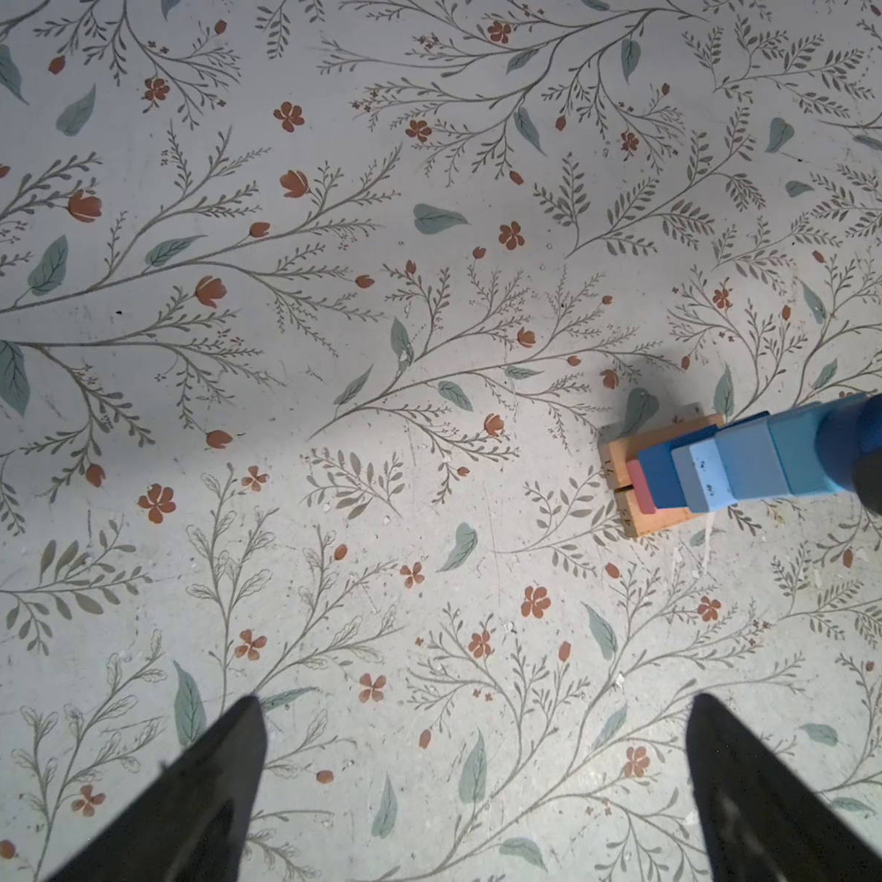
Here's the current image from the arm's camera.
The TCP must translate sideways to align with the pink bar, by 8.9 centimeters right.
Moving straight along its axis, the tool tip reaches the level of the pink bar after 17.4 centimeters.
